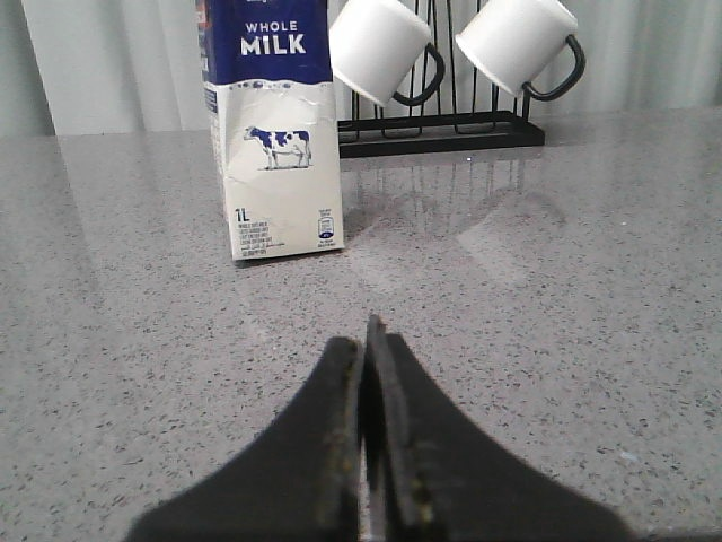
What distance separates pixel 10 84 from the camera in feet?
2.421

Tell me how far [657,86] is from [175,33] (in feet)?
2.144

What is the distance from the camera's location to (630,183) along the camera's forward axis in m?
0.473

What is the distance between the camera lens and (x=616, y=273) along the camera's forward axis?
32.6 centimetres

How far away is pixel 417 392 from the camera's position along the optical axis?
9.1cm

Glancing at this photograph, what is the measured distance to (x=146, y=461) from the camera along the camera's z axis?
210mm

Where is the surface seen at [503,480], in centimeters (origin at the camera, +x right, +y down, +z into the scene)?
(1.7, 2.8, 6.6)

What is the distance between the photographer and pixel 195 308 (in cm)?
31.3

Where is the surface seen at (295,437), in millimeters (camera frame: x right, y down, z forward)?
(-9, 26, 77)

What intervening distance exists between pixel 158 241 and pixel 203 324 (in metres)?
0.135

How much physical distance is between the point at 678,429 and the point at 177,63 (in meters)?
0.705

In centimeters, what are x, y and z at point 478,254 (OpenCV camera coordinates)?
(7.6, 0.6, 36.0)

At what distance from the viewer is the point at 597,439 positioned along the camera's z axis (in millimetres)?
208

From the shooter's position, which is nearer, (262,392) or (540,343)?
(262,392)

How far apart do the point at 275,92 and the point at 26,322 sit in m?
0.189

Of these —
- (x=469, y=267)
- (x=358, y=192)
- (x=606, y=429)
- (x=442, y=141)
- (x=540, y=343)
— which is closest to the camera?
(x=606, y=429)

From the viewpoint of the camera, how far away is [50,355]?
0.278 m

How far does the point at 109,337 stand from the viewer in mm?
290

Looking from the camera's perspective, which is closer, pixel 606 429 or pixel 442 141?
pixel 606 429

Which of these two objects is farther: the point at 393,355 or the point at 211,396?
the point at 211,396

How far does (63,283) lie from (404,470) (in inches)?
13.35

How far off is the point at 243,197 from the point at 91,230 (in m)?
0.168

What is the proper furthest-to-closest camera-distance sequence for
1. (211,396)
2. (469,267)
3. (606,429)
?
(469,267)
(211,396)
(606,429)
